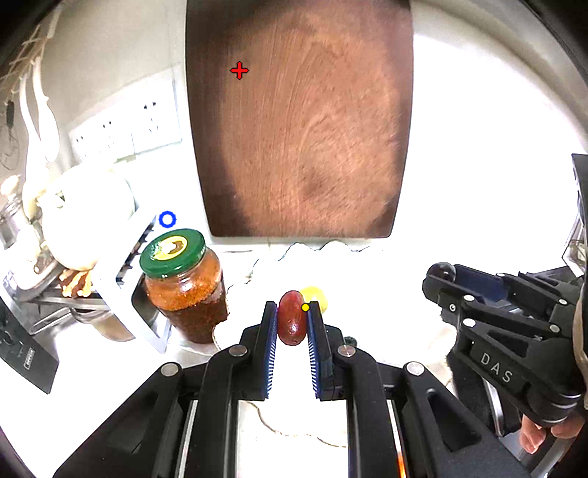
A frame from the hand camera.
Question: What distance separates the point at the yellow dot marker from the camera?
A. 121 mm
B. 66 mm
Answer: A.

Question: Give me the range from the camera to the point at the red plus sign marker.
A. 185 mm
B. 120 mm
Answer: A.

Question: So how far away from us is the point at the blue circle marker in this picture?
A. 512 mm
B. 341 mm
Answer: B.

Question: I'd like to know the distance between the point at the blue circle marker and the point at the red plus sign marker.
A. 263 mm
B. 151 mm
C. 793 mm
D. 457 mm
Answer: A.

